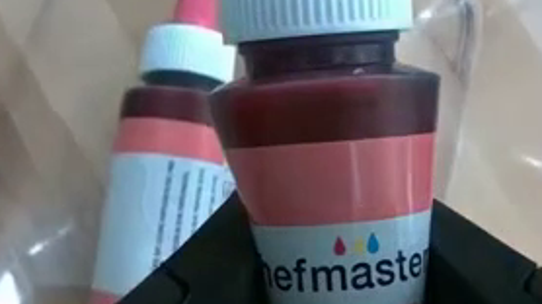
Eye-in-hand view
The camera's distance to the surface at [431, 2] is greater than its distance to the surface at [309, 98] by 154 mm.
The camera's distance to the surface at [53, 135] is greater than its distance to the surface at [252, 217] by 117 mm.
The depth of the pink food-colouring bottle seen at [328, 186] is 77 mm.
The real-world distance between the pink food-colouring bottle seen at [328, 186] and the surface at [252, 217] is approximately 13 mm.
As far as I can tell, the surface at [320, 205] is 78 mm from the camera.
